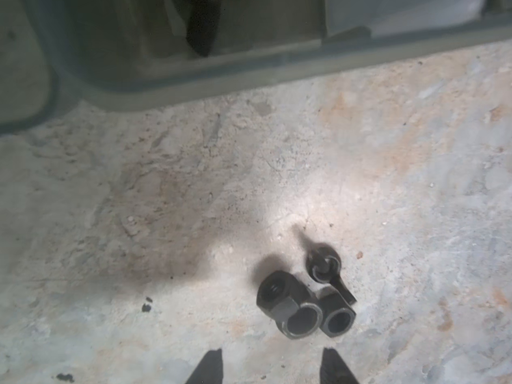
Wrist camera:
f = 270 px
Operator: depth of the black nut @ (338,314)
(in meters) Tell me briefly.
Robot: Along the camera's viewing axis, the black nut @ (338,314) is 0.134 m out.
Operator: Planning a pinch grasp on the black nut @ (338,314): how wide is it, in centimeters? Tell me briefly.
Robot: Edge to edge, the black nut @ (338,314) spans 1.6 cm.
